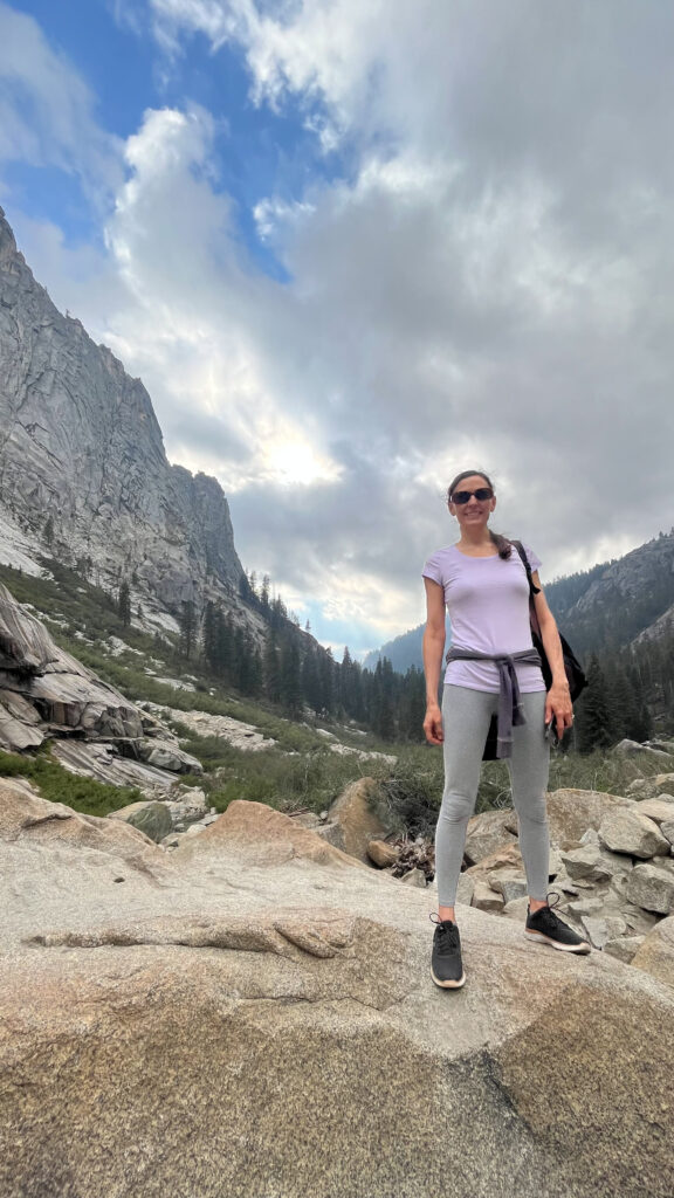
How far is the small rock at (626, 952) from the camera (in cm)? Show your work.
Edge pixels: (603, 947), (639, 947)
True span ≈ 25.3 cm
Span in pixels = 639 - 603 = 36 px
Focal length ≈ 500 px
Depth = focal length · true span / span in pixels = 500 · 25.3 / 36 = 351.4 cm
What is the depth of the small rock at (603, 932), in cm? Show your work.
Edge pixels: (582, 927), (627, 927)
True span ≈ 35.9 cm
Span in pixels = 627 - 582 = 45 px
Depth = focal length · true span / span in pixels = 500 · 35.9 / 45 = 398.9 cm
